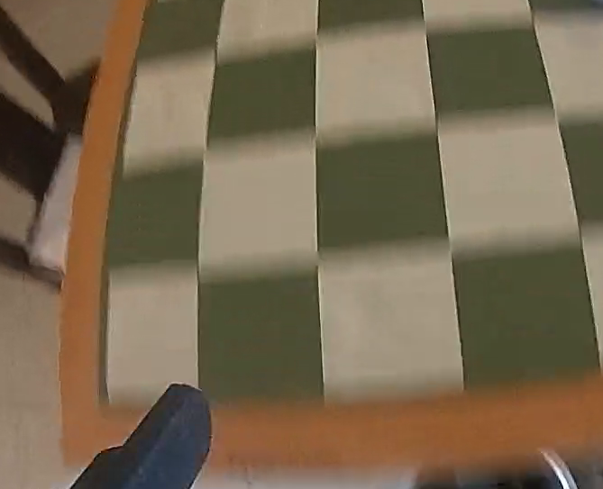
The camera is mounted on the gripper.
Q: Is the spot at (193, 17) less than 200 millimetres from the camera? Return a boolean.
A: False
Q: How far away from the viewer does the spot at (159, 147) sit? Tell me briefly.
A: About 393 millimetres from the camera.
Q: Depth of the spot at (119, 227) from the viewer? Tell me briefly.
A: Estimated at 378 millimetres.
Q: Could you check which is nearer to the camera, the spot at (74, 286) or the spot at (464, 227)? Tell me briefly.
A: Looks like the spot at (464, 227).
